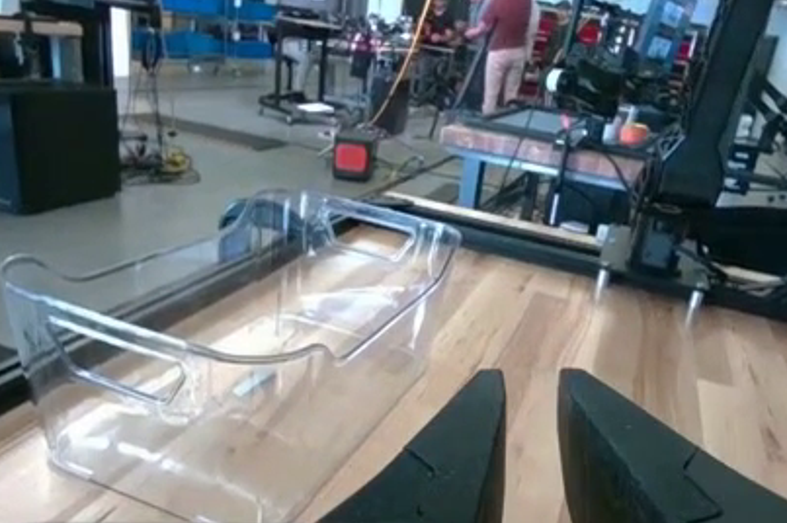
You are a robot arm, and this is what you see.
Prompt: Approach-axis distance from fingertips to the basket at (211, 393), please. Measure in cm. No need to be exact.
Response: 15

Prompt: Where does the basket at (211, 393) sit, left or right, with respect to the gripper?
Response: left

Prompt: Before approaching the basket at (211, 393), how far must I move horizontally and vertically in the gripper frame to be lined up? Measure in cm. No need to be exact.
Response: left: 13, down: 8

